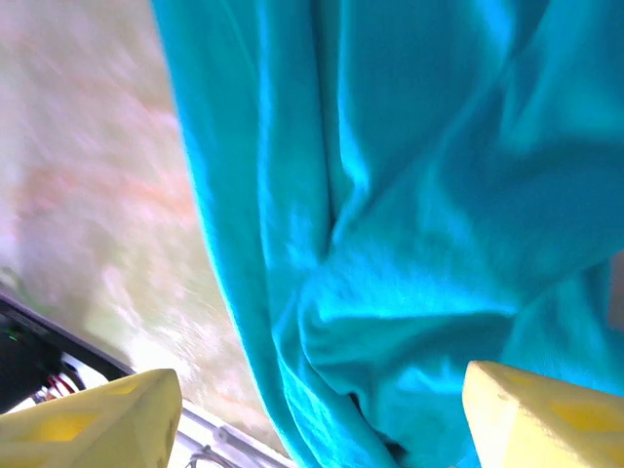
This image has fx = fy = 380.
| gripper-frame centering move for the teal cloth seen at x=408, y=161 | right: 3.2 centimeters / up: 3.8 centimeters |
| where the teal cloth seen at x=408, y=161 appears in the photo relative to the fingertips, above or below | above |
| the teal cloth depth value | 13.9 centimeters |
